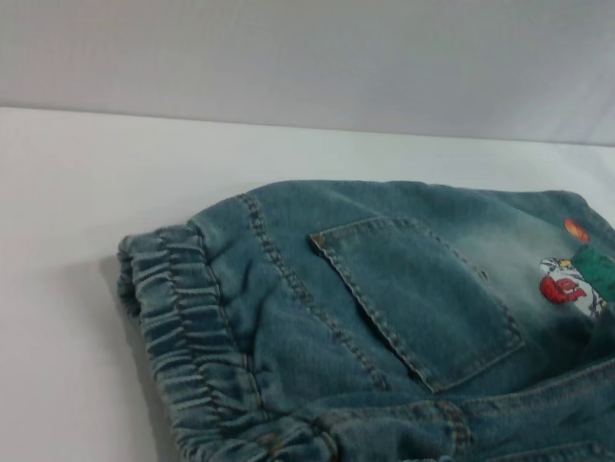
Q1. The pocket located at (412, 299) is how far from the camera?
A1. approximately 43.8 cm

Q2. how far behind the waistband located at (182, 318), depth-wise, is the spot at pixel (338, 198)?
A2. approximately 14.5 cm

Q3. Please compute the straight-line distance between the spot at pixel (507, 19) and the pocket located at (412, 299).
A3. approximately 26.2 cm

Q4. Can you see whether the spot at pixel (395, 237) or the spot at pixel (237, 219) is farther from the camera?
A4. the spot at pixel (395, 237)

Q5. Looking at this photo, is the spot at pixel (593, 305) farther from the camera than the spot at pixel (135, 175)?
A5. yes

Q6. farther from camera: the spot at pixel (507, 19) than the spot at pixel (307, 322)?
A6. yes

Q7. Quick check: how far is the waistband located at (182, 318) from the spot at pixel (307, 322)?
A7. approximately 8.1 cm

